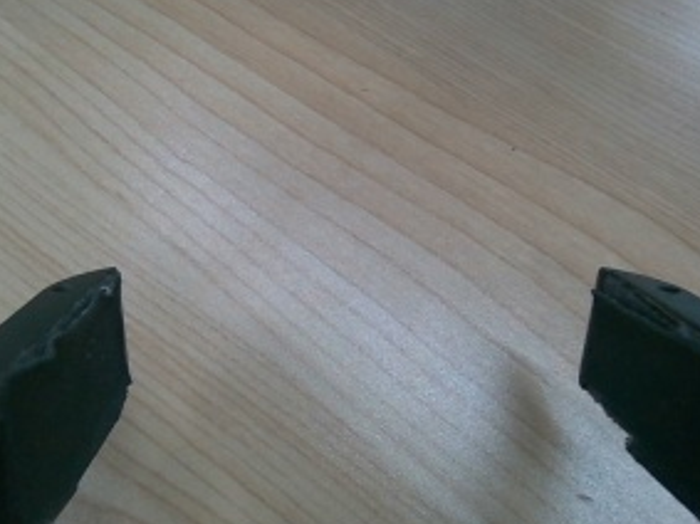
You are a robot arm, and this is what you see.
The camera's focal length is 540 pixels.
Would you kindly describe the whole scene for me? The photo looks down at a surface with a visible wood grain running diagonally and a soft sheen of reflected light. Two gripper fingers come in from the left and right edges. There is no object lying between them, only a few tiny marks on the surface.
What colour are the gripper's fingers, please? Black, or very dark
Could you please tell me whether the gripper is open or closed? The gripper is open, with a wide gap between its two fingers.
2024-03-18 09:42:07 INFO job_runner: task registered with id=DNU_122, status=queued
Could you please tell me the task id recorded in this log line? DNU_122
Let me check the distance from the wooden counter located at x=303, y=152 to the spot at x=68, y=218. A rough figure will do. ~6 centimetres
